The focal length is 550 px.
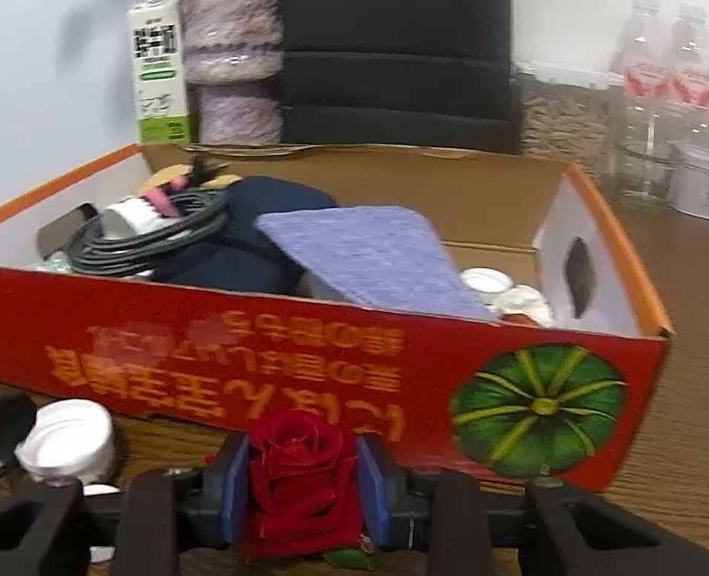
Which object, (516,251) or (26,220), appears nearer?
(26,220)

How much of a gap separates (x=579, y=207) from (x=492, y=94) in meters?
0.279

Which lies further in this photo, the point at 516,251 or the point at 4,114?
the point at 4,114

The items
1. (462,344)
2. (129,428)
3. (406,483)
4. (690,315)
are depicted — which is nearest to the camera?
(406,483)

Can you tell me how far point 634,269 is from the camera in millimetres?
197

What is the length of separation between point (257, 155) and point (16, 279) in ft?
0.758

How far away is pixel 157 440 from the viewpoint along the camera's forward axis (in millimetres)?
214

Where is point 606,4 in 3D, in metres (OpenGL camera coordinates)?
(0.308, 0.341, -0.548)

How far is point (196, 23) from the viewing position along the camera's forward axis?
58.8cm

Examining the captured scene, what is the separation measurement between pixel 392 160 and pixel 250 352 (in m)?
0.228

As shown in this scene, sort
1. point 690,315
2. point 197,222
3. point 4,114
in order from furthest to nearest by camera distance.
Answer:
point 4,114 → point 690,315 → point 197,222

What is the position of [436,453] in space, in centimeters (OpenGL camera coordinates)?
(3.1, -6.0, -19.3)

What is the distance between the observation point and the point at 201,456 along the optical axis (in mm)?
207

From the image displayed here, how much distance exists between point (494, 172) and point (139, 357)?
0.264 meters

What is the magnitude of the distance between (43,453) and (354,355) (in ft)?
0.417

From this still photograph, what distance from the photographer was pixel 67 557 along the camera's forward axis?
67 millimetres

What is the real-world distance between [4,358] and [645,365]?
0.891 feet

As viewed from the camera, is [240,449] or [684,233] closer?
[240,449]

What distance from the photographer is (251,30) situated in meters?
0.588

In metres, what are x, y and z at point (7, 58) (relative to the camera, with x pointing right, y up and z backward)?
(-0.647, 0.451, -0.829)

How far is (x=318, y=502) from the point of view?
0.417ft

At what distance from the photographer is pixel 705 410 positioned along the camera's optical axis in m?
0.230

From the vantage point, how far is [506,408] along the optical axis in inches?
6.94
